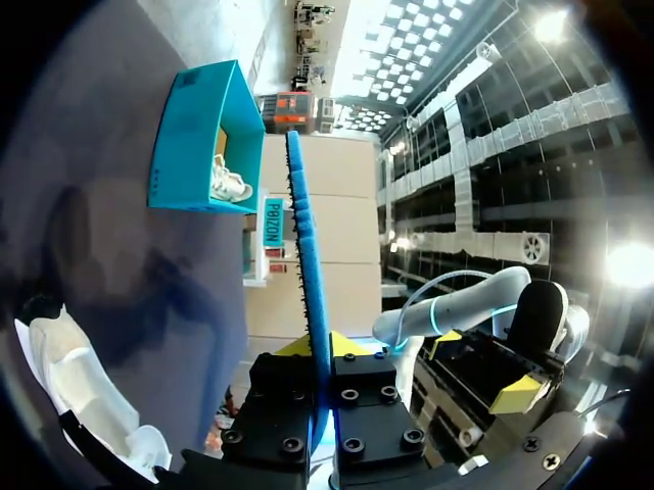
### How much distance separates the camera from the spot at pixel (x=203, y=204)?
Approximately 32.9 centimetres.

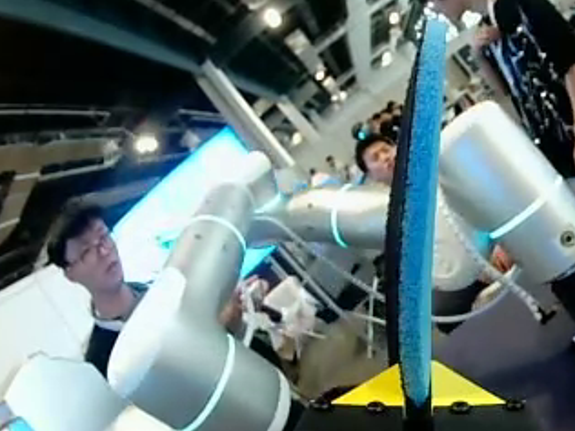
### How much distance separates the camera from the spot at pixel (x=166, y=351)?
Approximately 32.9 centimetres.

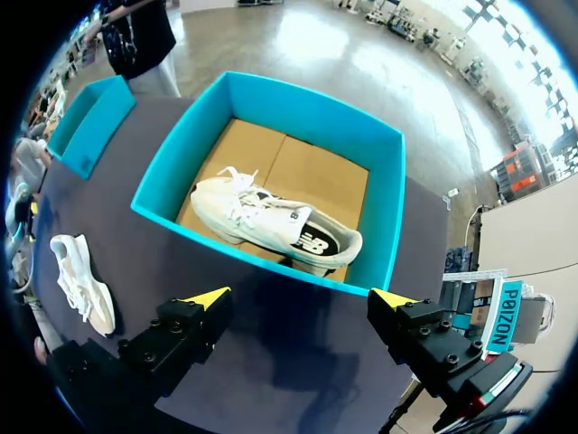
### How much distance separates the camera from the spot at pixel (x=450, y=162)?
Approximately 173.4 centimetres.

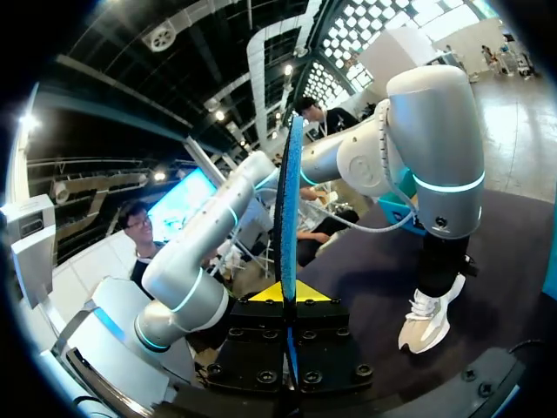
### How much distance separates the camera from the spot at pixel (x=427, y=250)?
Approximately 21.6 centimetres.

